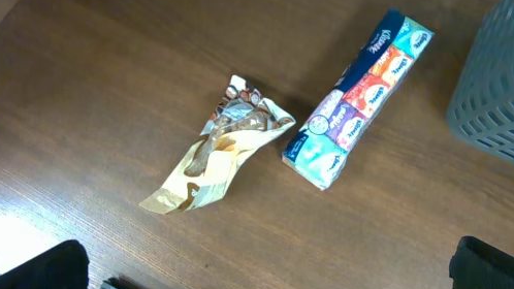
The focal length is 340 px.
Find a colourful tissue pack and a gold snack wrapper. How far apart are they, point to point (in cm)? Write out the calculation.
Colourful tissue pack: pixel (321, 145), depth ≈ 42.1 cm
Gold snack wrapper: pixel (248, 122), depth ≈ 43.3 cm
Offset across the image ≈ 9.7 cm
Depth offset = 43.3 − 42.1 = 1.2 cm
Distance = √(offset across the image² + depth offset²) = √(9.7² + 1.2²) = 9.8 cm
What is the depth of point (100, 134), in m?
0.48
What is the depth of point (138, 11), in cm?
52.4
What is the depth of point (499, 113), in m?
0.36
